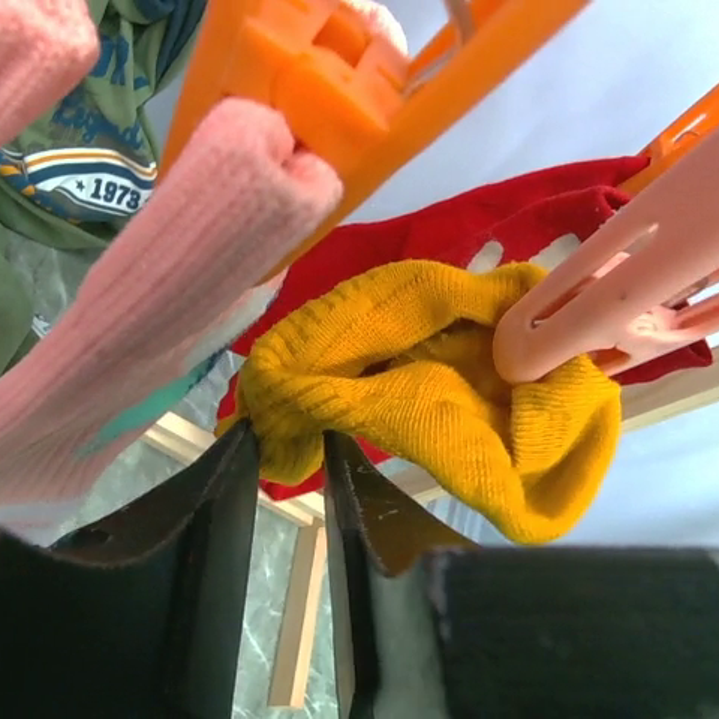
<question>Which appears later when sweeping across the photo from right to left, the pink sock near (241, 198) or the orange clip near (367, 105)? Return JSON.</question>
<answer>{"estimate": "the pink sock"}</answer>
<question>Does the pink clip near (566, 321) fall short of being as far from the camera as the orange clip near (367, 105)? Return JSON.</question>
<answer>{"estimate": "no"}</answer>
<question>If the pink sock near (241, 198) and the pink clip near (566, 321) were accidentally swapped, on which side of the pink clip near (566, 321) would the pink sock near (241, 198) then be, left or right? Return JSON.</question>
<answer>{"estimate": "right"}</answer>
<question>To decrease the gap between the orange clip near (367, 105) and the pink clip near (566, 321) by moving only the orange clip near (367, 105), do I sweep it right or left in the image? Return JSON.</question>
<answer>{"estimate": "right"}</answer>
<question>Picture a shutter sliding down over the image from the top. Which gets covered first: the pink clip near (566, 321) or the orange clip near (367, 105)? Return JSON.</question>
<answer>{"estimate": "the orange clip"}</answer>
